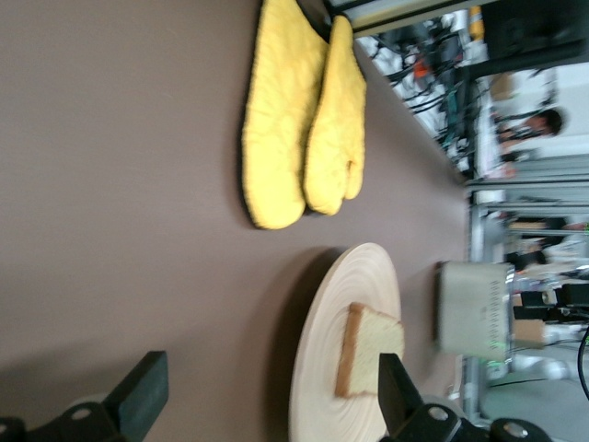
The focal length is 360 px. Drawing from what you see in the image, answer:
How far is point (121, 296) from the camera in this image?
21.9 cm

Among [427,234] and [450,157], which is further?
[450,157]

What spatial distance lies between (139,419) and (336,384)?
0.33 metres

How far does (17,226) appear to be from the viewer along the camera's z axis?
0.570 feet

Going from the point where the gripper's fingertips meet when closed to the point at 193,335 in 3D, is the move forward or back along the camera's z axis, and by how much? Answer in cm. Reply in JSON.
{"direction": "forward", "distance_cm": 10.2}

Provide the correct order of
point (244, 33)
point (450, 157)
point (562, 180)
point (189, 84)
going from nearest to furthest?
point (189, 84) < point (244, 33) < point (450, 157) < point (562, 180)

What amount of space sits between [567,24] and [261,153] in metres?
1.01

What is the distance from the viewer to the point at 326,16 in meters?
0.41

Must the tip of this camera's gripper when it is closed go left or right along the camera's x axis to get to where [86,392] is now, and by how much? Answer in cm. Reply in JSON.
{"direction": "left", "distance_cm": 11.0}

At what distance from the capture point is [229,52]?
0.29 metres

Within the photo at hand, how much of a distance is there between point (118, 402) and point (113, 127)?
6.36 inches

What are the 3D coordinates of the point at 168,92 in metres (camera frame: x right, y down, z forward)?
(-0.089, -0.092, 0.246)

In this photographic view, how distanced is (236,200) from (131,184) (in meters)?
0.10

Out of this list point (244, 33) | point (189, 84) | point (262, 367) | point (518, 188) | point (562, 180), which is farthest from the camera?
point (518, 188)

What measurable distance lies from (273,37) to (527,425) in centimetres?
32.8

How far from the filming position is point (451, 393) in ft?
3.82

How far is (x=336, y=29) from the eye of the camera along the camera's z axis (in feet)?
1.26

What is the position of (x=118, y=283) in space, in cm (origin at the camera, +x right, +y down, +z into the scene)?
(-11.0, 3.6, 21.7)

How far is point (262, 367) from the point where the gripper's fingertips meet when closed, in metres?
0.19

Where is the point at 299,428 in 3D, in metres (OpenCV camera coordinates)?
(0.002, 0.191, 0.332)

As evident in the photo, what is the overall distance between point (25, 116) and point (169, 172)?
8.7 centimetres

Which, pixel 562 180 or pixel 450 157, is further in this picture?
pixel 562 180

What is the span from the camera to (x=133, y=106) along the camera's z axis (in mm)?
224

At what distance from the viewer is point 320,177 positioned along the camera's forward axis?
35.6 cm

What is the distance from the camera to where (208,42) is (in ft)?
0.90

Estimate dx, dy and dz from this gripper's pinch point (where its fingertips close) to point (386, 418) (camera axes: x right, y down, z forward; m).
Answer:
(0.044, 0.012, -0.029)

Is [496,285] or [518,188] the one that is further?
[518,188]
